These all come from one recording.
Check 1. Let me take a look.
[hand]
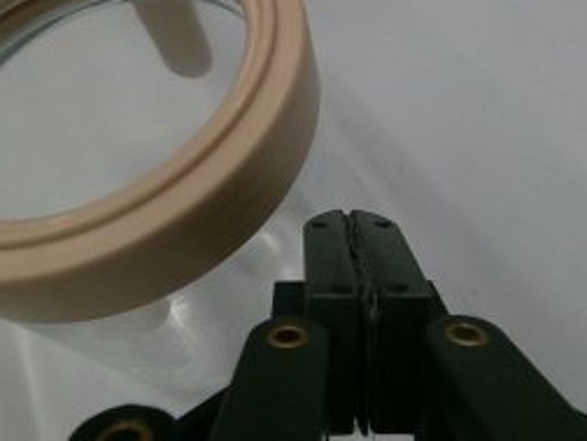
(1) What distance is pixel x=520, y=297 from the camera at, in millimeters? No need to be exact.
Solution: roughly 146 millimeters
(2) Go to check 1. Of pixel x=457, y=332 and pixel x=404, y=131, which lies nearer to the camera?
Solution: pixel x=457, y=332
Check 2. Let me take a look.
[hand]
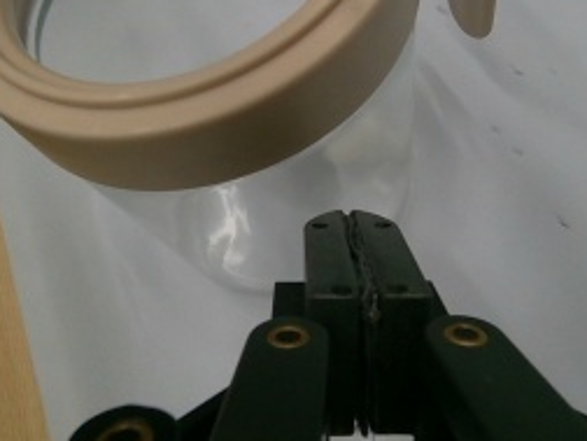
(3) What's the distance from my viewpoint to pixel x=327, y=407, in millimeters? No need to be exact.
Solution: roughly 61 millimeters
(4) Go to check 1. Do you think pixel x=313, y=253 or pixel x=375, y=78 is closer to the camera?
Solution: pixel x=313, y=253
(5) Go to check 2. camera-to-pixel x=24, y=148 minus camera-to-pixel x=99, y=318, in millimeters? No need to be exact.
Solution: roughly 31 millimeters
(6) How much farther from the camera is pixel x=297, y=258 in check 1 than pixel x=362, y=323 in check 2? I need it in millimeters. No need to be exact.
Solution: 88 millimeters
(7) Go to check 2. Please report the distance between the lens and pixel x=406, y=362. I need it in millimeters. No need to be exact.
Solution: roughly 73 millimeters
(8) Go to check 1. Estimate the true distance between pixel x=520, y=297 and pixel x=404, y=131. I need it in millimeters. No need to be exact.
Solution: roughly 68 millimeters
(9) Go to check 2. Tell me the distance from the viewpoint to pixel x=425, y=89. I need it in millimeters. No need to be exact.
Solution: roughly 169 millimeters
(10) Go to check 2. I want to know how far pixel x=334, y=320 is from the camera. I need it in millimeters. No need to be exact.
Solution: roughly 76 millimeters
